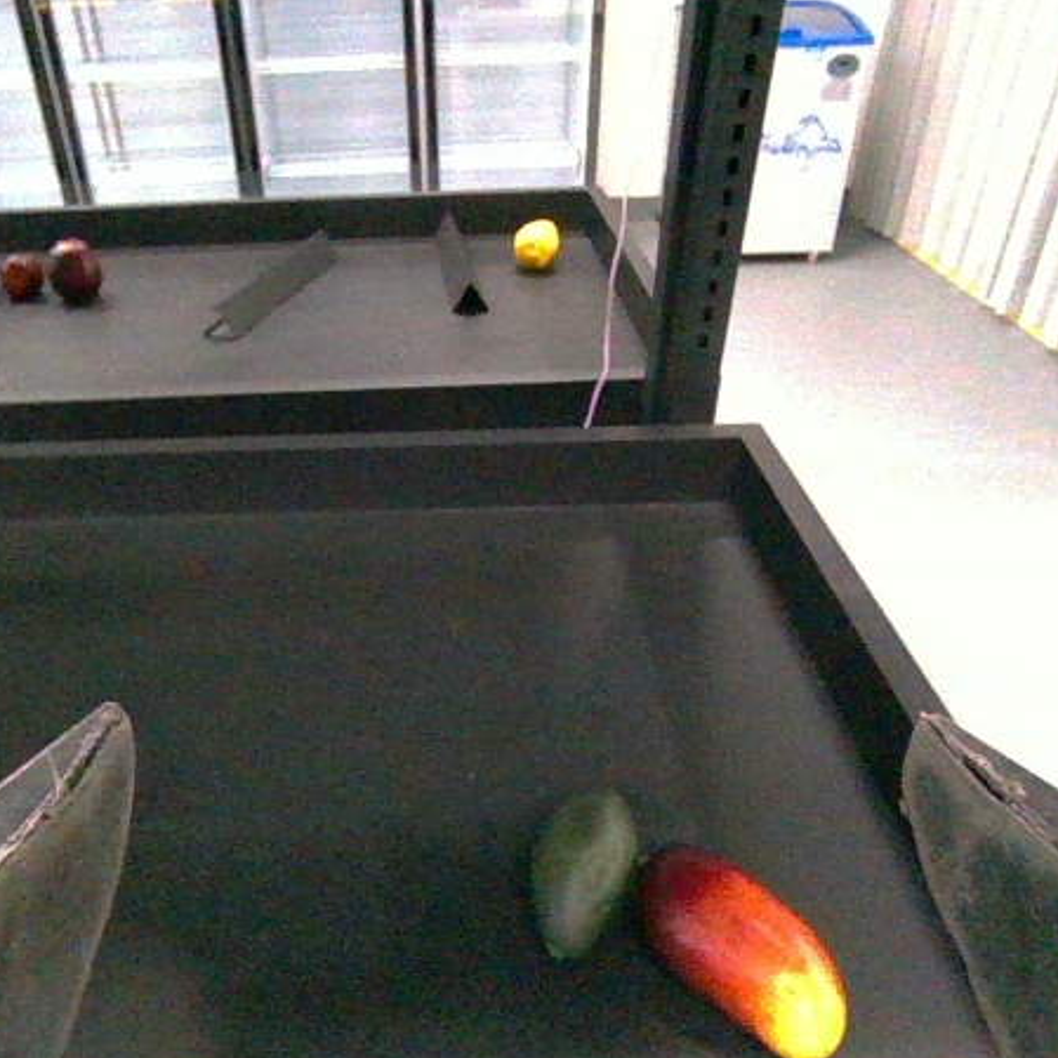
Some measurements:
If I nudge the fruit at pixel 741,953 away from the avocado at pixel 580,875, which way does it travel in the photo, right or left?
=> Right.
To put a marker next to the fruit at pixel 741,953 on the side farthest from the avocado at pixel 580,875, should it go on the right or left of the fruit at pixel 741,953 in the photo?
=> Right.
